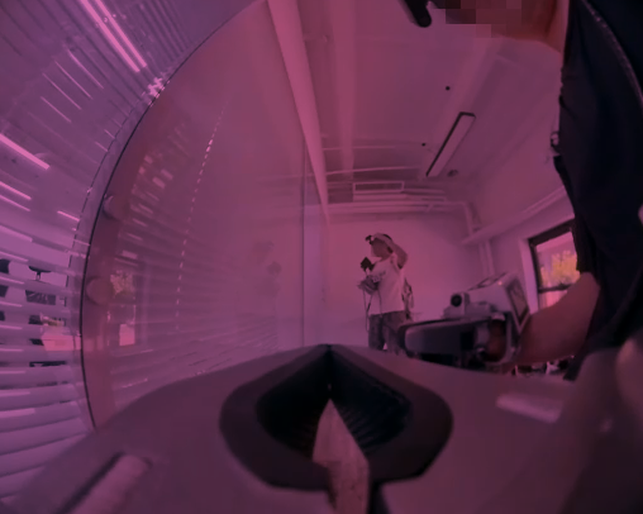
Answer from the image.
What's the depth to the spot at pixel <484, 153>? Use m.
2.46 m.

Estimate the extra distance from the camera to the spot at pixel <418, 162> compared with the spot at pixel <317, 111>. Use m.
0.85 m.

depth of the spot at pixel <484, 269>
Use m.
3.05 m.

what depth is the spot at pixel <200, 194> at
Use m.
0.34 m.

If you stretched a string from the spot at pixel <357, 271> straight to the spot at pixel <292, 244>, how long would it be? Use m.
2.52 m.

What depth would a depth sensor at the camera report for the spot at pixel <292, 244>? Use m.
1.04 m.

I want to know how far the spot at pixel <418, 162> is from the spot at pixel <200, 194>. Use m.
3.74 m.

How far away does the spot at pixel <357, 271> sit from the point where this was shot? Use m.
3.40 m.

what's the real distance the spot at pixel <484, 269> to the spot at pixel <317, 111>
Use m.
3.97 m.

